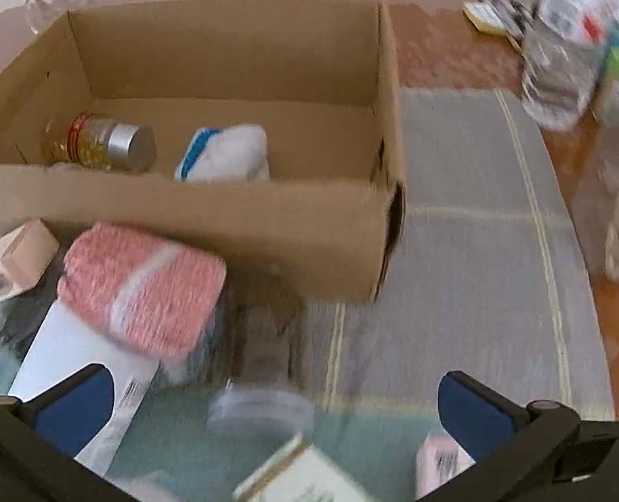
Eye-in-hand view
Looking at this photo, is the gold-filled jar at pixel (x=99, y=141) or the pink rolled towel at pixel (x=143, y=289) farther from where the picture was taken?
The gold-filled jar
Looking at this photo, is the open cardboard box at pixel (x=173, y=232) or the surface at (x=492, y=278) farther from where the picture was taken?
The surface at (x=492, y=278)
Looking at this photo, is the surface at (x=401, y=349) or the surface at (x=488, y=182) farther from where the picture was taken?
The surface at (x=488, y=182)
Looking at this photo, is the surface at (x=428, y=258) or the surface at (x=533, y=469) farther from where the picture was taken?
The surface at (x=428, y=258)
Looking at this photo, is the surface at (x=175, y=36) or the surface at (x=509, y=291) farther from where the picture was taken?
The surface at (x=175, y=36)
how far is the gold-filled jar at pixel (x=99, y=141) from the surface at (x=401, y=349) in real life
26.8 cm
